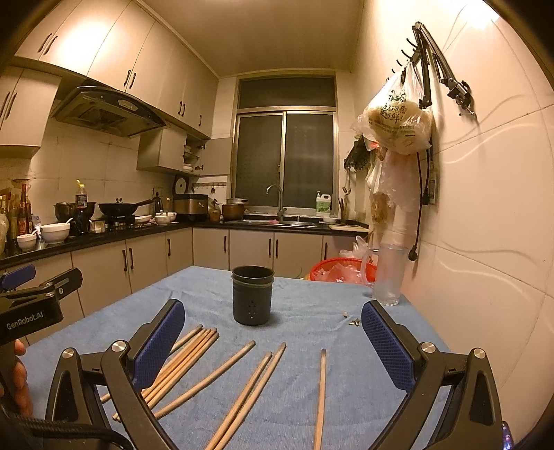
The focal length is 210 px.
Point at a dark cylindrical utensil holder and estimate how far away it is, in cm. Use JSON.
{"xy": [252, 294], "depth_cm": 37.2}
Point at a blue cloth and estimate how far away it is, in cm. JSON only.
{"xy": [312, 380], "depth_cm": 24.0}
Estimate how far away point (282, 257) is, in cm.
161.7
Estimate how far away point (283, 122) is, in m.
2.062
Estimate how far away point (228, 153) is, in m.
2.128
